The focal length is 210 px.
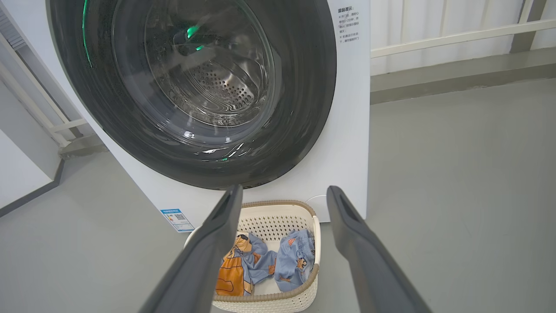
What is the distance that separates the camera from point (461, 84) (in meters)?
0.980

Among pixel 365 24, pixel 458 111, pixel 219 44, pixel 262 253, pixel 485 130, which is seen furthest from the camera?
pixel 458 111

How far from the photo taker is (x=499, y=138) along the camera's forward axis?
2.277 ft

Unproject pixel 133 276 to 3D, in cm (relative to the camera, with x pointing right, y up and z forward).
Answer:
(-40.1, -33.4, 58.5)

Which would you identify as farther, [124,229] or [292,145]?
[124,229]

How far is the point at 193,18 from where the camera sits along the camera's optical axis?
0.351 metres

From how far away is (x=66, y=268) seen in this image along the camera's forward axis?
2.157 ft

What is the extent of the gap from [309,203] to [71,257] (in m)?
0.823

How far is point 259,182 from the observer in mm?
451

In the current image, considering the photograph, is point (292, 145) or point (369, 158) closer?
point (292, 145)

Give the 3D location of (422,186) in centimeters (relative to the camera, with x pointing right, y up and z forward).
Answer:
(41.6, -8.8, 61.4)

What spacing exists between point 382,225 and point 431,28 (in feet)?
3.298

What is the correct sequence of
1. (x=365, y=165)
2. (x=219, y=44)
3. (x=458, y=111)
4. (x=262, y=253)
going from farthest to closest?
(x=458, y=111) → (x=262, y=253) → (x=365, y=165) → (x=219, y=44)

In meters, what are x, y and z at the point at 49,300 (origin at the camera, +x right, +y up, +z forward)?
(-0.651, -0.411, 0.570)

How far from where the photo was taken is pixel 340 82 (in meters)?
0.353

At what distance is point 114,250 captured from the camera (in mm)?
679

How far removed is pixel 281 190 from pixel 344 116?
0.227 metres

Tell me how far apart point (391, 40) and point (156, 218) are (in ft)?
4.230

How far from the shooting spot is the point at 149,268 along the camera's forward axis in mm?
597

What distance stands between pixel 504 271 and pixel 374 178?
0.349 m

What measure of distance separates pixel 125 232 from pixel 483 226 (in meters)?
1.042

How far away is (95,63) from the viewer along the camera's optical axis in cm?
36.4
